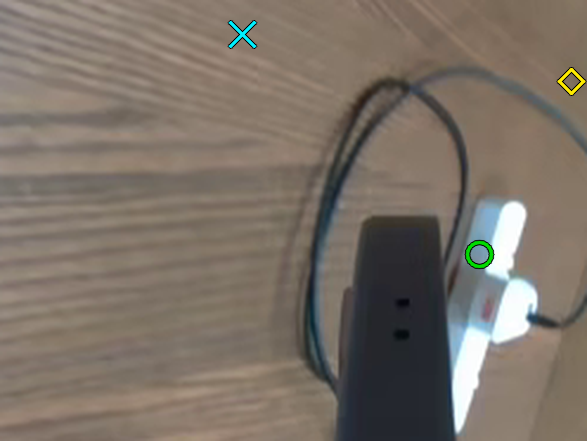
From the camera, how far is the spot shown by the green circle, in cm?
That's 59.2 centimeters.

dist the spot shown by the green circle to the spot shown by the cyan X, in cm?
I'd say 31.7 centimeters.

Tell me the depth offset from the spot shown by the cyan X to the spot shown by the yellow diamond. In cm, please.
I'd say 34.9 centimeters.

